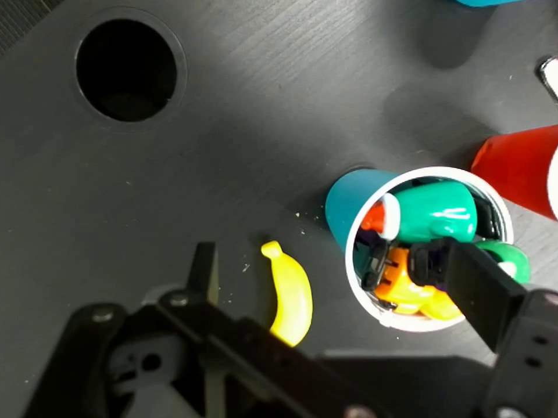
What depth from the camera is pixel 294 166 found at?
347 millimetres

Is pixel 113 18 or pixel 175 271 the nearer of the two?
pixel 113 18

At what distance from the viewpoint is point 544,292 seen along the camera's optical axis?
0.12 meters

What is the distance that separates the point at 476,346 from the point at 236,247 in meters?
0.26

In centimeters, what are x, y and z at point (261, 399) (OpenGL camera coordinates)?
(-0.3, -3.6, -8.1)

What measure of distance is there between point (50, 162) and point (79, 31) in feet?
0.33

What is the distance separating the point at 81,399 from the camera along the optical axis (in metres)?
0.08

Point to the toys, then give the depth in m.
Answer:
[436, 211], 0.243 m

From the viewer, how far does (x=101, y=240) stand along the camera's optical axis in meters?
0.34

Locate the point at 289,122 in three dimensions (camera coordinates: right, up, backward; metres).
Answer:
(0.008, 0.069, -0.338)

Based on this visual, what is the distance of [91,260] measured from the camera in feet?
1.12

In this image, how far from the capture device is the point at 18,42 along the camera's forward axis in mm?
291

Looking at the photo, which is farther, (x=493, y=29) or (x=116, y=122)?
(x=493, y=29)

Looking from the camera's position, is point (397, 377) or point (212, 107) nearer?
point (397, 377)

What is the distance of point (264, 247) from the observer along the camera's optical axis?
1.145 feet

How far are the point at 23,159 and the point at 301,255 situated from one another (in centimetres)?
23.3

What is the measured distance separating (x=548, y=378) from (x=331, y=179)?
0.912ft

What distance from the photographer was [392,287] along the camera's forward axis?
0.25 m
